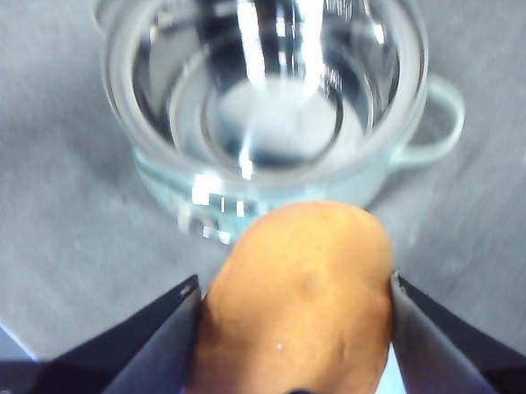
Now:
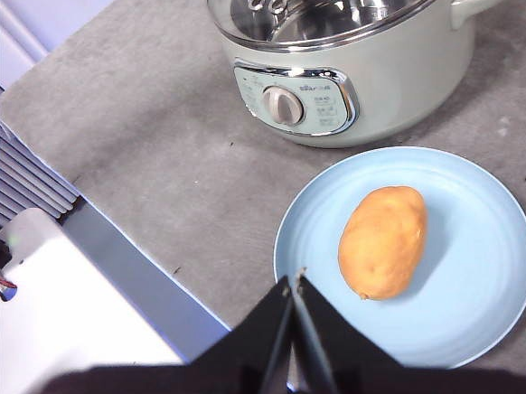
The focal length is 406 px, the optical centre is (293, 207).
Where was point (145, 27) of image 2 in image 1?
out of view
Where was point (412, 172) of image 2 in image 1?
hidden
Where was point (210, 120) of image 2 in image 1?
[96, 156]
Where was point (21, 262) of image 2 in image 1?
out of view
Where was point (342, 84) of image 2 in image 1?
hidden
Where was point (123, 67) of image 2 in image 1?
out of view
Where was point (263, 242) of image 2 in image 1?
hidden
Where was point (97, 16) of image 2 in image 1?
out of view
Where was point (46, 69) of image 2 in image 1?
out of view
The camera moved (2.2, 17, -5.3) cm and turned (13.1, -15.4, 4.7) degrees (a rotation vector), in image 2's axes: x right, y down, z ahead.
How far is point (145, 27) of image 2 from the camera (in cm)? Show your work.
Same point in image 1: out of view, so can't triangulate
Estimated depth ≈ 68.2 cm
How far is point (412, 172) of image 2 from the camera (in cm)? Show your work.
Same point in image 1: hidden, so can't triangulate
Estimated depth ≈ 37.5 cm
